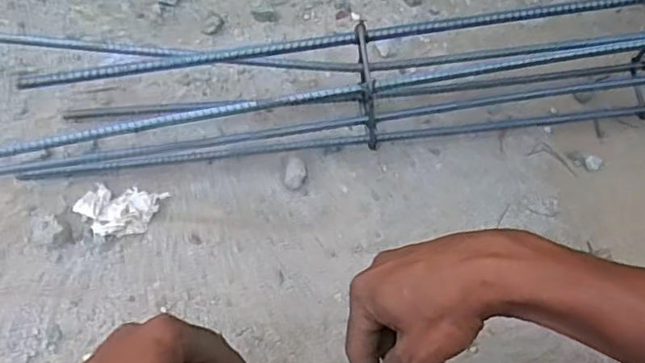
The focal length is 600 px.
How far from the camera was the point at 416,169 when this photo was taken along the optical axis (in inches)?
23.63

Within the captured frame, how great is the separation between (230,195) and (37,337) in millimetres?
200

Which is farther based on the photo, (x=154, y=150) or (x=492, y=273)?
(x=154, y=150)

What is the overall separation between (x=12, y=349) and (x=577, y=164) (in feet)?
1.794

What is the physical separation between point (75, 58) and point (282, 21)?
22.2 cm

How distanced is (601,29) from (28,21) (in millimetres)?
649

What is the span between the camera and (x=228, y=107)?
637 mm

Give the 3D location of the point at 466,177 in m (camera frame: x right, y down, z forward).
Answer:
(0.145, -0.005, 0.597)

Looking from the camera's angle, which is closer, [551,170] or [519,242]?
[519,242]

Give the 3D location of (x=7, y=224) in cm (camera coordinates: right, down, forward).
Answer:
(-28.8, 3.7, 58.9)

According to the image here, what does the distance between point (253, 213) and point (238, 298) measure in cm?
8.2

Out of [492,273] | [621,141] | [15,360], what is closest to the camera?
[492,273]

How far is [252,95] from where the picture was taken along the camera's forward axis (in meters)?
0.639

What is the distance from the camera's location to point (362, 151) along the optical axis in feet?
1.997

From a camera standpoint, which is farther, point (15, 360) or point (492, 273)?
point (15, 360)

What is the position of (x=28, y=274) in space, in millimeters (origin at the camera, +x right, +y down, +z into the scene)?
(-260, 81, 574)

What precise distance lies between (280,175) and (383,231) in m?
0.116

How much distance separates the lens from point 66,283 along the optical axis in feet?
1.877

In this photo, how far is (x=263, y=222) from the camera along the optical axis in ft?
1.941

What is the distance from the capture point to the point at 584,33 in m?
0.659

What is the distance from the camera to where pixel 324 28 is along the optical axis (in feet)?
2.193

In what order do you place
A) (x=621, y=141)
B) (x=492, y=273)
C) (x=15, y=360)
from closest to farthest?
(x=492, y=273) → (x=15, y=360) → (x=621, y=141)

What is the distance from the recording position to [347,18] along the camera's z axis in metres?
0.669
